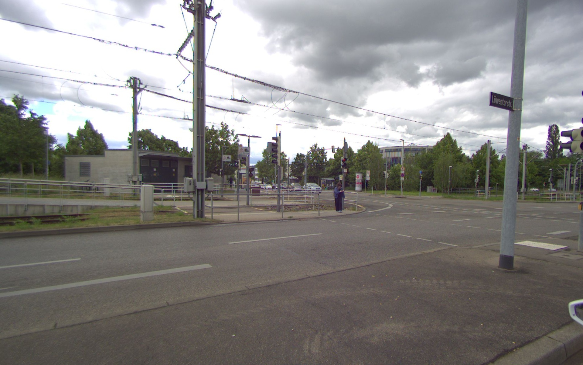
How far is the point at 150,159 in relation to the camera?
28087 millimetres

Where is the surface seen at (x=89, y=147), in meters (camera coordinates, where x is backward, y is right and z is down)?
(-40.46, -27.62, -4.88)

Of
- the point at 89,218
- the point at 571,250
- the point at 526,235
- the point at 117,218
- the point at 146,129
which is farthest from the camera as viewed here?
the point at 146,129

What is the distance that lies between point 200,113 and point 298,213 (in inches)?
227

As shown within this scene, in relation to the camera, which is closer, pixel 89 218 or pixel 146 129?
pixel 89 218

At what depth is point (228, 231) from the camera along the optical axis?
8718 millimetres

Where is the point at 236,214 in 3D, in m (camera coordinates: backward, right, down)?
(-12.50, -2.39, 1.20)

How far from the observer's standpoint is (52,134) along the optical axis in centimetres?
3098

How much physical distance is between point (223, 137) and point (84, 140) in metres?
21.9

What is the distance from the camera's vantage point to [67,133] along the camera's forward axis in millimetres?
40302

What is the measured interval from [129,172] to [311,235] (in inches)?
735

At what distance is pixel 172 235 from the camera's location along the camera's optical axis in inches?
310

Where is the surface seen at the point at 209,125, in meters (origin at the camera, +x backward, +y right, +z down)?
(-31.91, -8.94, -6.11)

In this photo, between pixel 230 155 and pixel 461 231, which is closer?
pixel 461 231

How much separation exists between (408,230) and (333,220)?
2.93 metres

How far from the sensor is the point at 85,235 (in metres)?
7.62

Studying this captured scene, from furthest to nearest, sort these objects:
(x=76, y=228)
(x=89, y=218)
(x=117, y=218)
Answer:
1. (x=89, y=218)
2. (x=117, y=218)
3. (x=76, y=228)

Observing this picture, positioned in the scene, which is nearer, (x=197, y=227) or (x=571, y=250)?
(x=571, y=250)

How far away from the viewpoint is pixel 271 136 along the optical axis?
48.6 ft

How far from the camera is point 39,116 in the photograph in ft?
82.3

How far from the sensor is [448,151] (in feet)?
212

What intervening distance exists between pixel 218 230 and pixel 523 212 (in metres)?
17.4

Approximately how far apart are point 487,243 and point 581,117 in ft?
11.1
